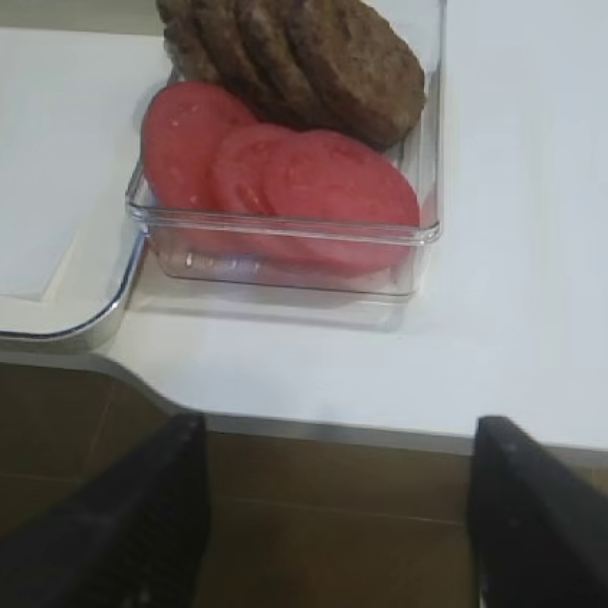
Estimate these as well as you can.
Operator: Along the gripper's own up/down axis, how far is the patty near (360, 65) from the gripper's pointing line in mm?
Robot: 58 up
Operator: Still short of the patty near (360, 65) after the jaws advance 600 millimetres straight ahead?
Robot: no
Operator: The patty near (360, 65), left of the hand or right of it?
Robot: right
